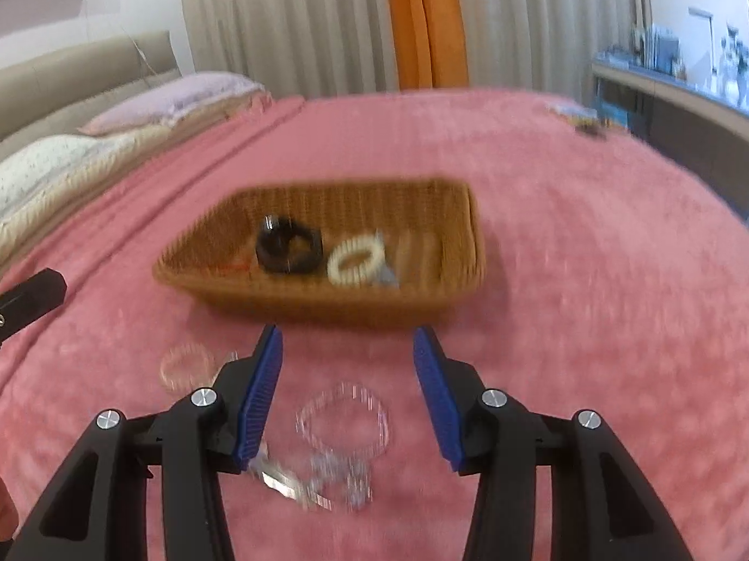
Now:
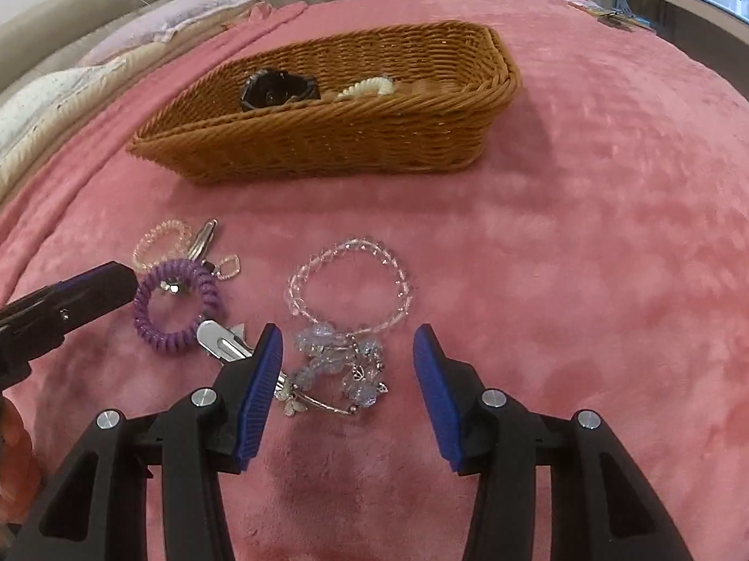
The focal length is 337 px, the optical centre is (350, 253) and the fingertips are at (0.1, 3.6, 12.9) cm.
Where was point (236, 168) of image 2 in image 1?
[249, 307]
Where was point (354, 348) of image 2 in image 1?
[349, 466]
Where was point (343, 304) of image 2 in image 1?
[340, 435]
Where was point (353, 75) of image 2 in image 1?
[350, 219]
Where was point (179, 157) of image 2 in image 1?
[202, 294]
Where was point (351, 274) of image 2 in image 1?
[346, 413]
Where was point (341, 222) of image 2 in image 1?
[338, 369]
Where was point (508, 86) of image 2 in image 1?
[474, 282]
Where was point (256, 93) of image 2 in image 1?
[268, 239]
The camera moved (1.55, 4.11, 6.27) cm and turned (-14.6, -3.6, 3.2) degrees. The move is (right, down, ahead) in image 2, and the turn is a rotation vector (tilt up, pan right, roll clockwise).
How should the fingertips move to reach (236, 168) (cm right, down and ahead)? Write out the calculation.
Match in image 1: (249, 307)
Lens distortion: too large to triangulate
Depth ≈ 23.1 cm
Right of the camera ≈ -8.3 cm
Down from the camera ≈ -6.3 cm
From the fingertips = (right, down, depth) - fingertips = (-8.3, -6.3, 23.1) - (0.1, 3.6, 12.9) = (-8.4, -9.9, 10.2) cm
Between the fingers? no
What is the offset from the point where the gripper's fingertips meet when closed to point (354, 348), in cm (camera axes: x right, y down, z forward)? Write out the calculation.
Match in image 1: (349, 466)
Lens distortion: too large to triangulate
Depth ≈ 13.2 cm
Right of the camera = (x - centre x) × depth / focal length = (354 - 350) × 13.2 / 337 = 0.2 cm
Down from the camera = (y - centre y) × depth / focal length = (348 - 253) × 13.2 / 337 = 3.7 cm
From the fingertips = (right, down, depth) - fingertips = (0.2, 3.7, 13.2) - (0.1, 3.6, 12.9) = (0.1, 0.1, 0.3) cm
Between the fingers? yes
